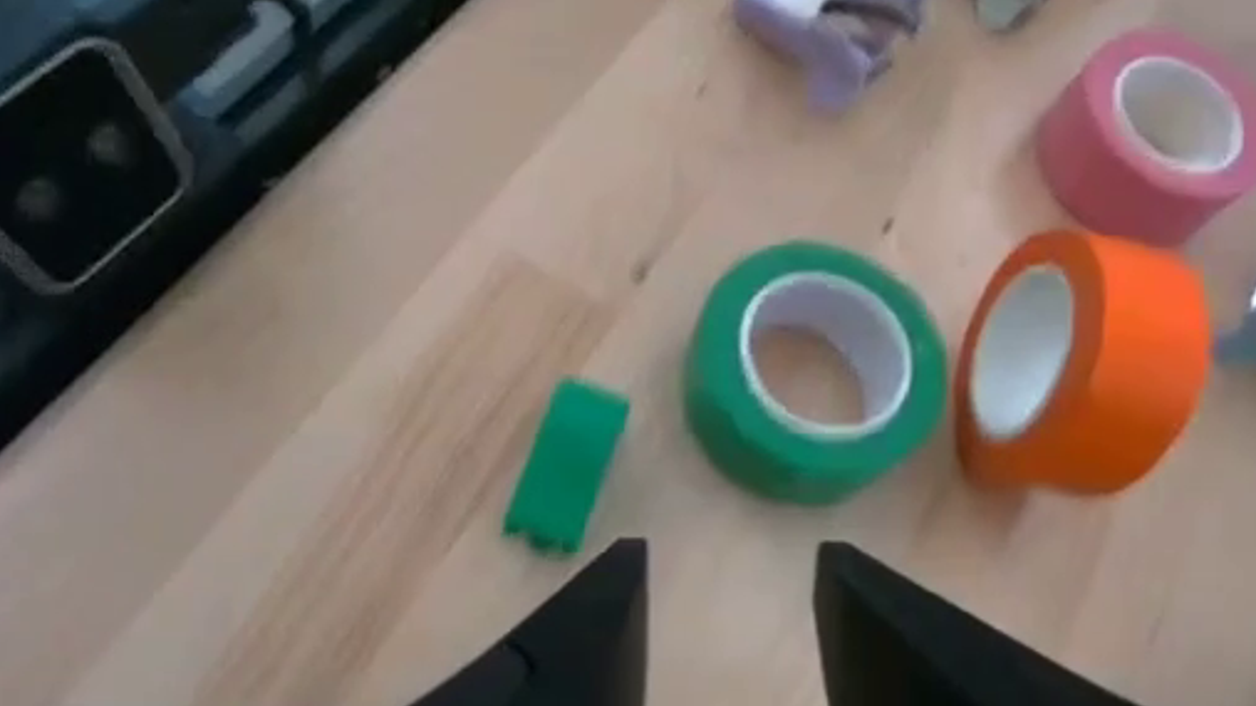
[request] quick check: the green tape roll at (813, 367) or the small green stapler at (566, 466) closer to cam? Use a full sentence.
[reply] Depth-wise, of the green tape roll at (813, 367) and the small green stapler at (566, 466), the nearer is the small green stapler.
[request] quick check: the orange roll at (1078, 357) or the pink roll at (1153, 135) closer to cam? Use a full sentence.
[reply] Depth-wise, of the orange roll at (1078, 357) and the pink roll at (1153, 135), the nearer is the orange roll.
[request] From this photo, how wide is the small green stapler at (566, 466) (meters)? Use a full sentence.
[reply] Measured across, the small green stapler at (566, 466) comes to 0.017 meters.
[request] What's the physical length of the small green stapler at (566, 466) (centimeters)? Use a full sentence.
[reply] Physically, the small green stapler at (566, 466) is about 3.8 centimeters in length.
